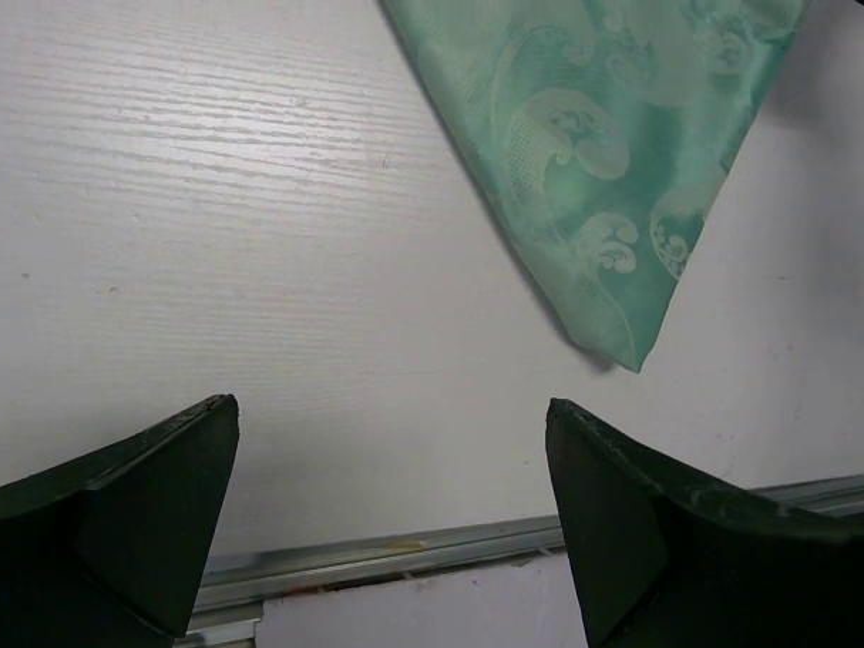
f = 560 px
Estimate how much forward motion is left before the fingertips draw level with the cloth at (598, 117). Something like 21.9 cm.
For alignment with the cloth, what lateral step should the arm take? From here, 11.1 cm right.
